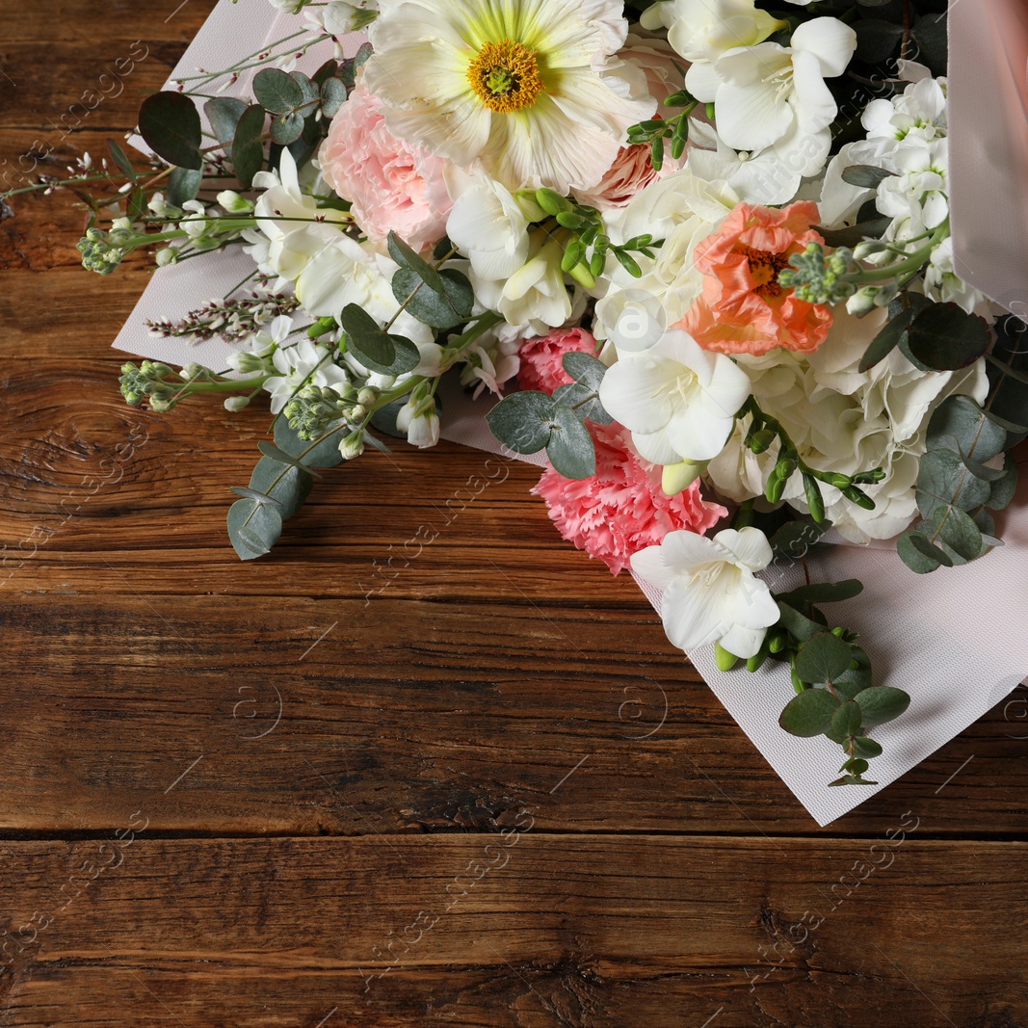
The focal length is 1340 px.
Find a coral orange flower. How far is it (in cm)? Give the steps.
Position in the image: (755, 284)
Edge pixels: (745, 352), (768, 207)
Span in the image = sqrt((768 - 745)^2 + (352 - 207)^2) = 147 px
True span ≈ 4.4 cm
Distance from the camera = focal length * true span / span in the image = 1340 * 4.4 / 147 = 40.1 cm
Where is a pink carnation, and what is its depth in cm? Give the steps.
Position in the image: (621, 503)
Edge pixels: (534, 488), (720, 518)
Span in the image = sqrt((720 - 534)^2 + (518 - 488)^2) = 188 px
True span ≈ 6.9 cm
Distance from the camera = focal length * true span / span in the image = 1340 * 6.9 / 188 = 49.2 cm
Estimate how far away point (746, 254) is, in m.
0.40
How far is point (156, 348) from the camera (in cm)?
56.0
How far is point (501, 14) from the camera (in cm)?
43.5
